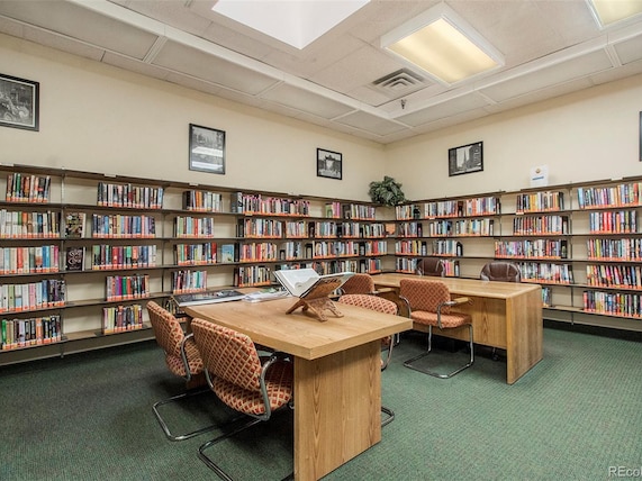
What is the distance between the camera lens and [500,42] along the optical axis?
3.57 metres

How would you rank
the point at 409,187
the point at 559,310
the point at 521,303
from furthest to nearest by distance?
the point at 409,187 > the point at 559,310 > the point at 521,303

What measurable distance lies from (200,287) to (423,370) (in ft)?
9.01

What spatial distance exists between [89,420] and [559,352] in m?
4.38

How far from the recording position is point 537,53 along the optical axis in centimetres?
378

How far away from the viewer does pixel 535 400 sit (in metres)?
2.54

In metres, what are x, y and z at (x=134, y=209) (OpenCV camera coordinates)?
(-2.10, -0.35, 3.78)

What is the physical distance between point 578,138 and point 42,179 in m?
6.39

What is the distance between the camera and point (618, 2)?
119 inches

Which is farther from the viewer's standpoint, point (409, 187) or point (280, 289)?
point (409, 187)

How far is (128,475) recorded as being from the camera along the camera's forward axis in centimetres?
176

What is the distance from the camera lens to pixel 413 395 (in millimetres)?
2647

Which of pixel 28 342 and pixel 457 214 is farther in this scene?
pixel 457 214

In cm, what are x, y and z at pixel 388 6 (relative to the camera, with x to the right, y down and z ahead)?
(60, -207, 297)

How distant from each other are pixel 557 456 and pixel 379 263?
4684 mm

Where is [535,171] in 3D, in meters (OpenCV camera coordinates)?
(3.09, -0.99, 4.82)

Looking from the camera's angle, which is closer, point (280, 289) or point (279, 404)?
point (279, 404)

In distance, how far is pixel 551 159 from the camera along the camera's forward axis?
479 centimetres

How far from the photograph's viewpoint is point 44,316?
132 inches

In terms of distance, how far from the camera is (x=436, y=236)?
5.82 metres

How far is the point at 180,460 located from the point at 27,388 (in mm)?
1989

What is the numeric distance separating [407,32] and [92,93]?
342cm

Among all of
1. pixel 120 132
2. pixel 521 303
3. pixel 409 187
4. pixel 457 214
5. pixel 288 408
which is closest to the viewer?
pixel 288 408
